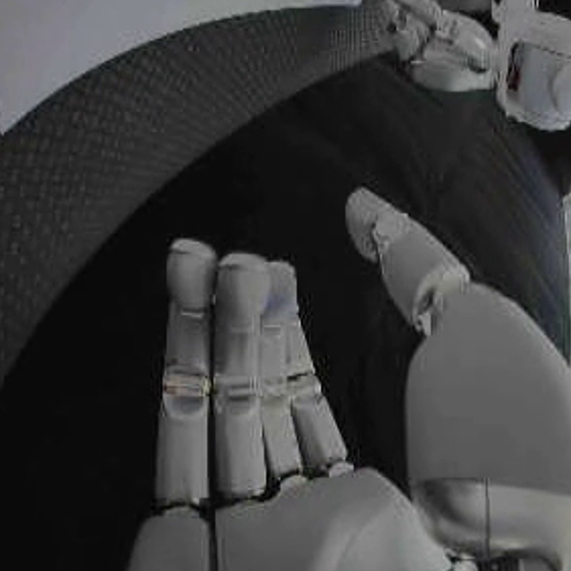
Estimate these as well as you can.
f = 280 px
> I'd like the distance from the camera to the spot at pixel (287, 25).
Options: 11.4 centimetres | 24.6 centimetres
24.6 centimetres
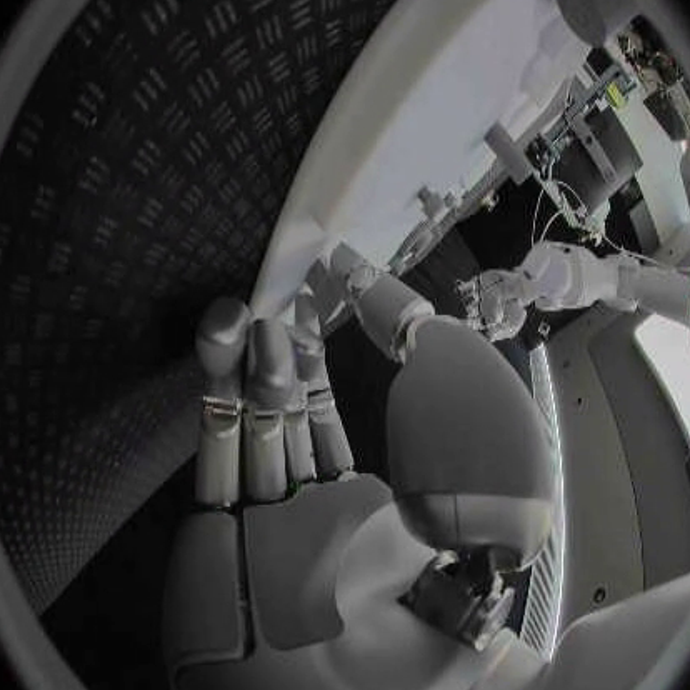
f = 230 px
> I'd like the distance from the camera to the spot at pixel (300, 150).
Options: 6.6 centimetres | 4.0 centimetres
6.6 centimetres
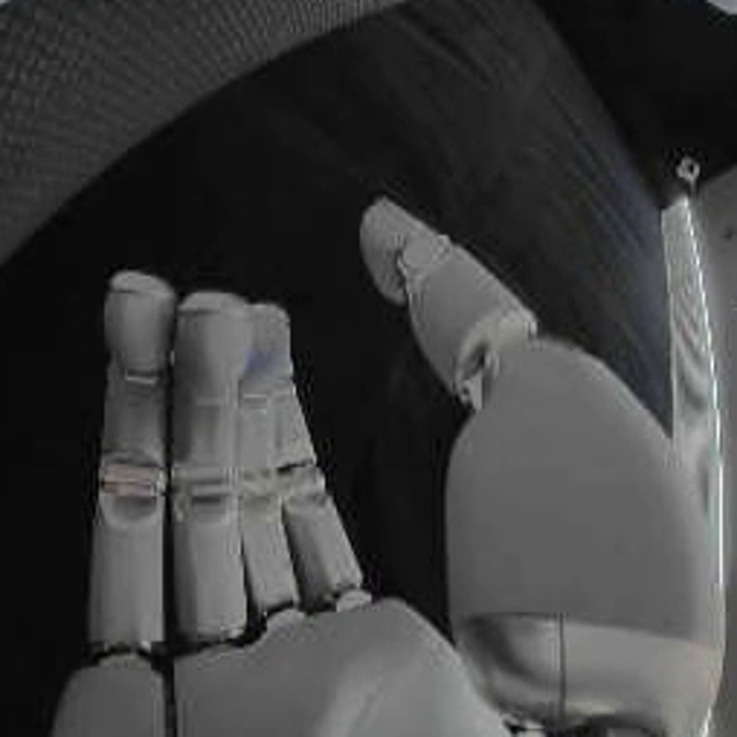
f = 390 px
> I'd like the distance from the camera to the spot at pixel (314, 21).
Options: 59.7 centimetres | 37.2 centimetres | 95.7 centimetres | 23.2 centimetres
37.2 centimetres
